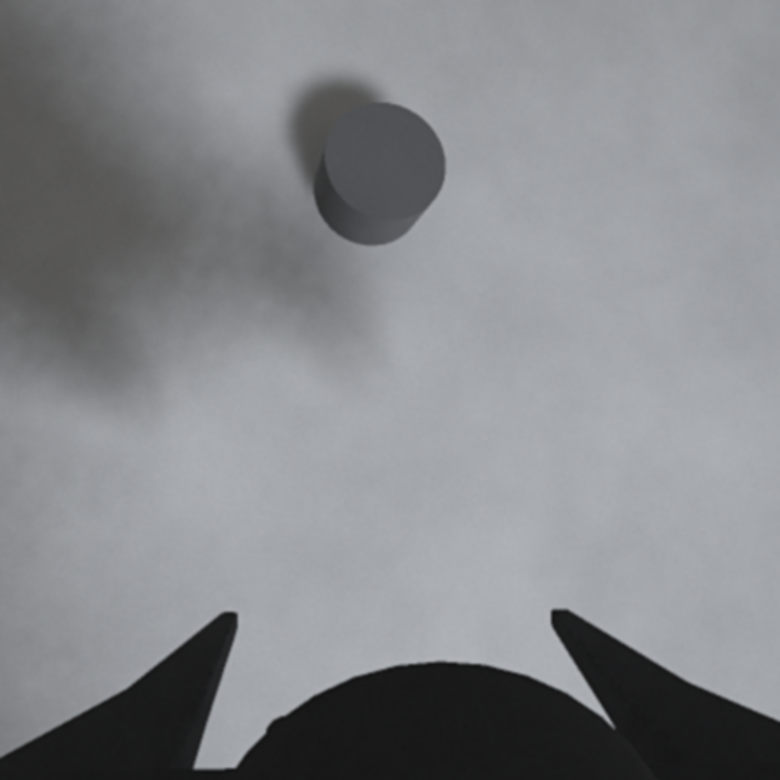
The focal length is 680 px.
- the spot at (207, 7) lateral offset from jaws (m; use signs: + is right): -0.058
- claw alignment to the cylinder (m; positive means right and up): (0.000, 0.109)
- measured fingertip distance to the spot at (515, 344) (m): 0.121
- TCP lateral offset to the spot at (659, 63) (m; positive means right): 0.113
- Hand cam up/down from the tool axis for the spot at (659, 63): up
- remaining stroke from the jaw tips to the cylinder (m): 0.072
